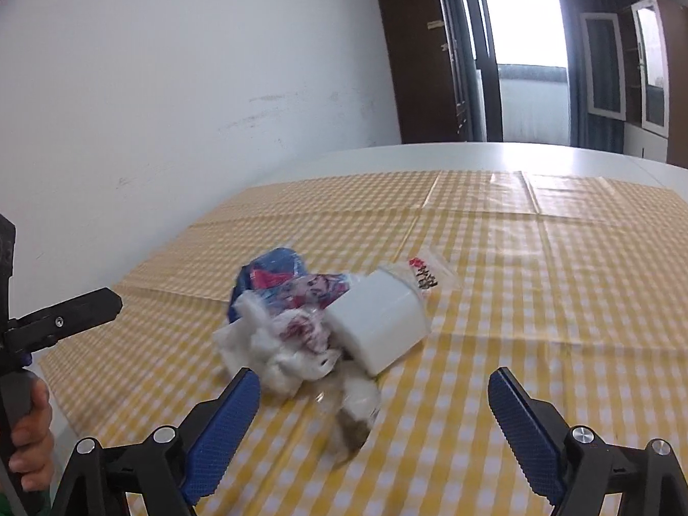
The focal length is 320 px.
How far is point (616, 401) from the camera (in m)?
0.171
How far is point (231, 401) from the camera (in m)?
0.088
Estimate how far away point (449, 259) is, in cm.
36.1
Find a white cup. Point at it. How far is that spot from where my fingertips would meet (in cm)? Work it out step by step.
Where the fingertips would meet: at (376, 376), depth ~ 12.9 cm
White cup: at (380, 319), depth ~ 21.8 cm
Forward = object depth - fingertip depth = 21.8 - 12.9 = 8.9 cm
Right of the fingertips ~ 0.3 cm
Down from the fingertips ~ -1.6 cm
Distance = sqrt(forward**2 + right**2 + down**2) = sqrt(8.9**2 + 0.3**2 + (-1.6)**2) = 9.0 cm
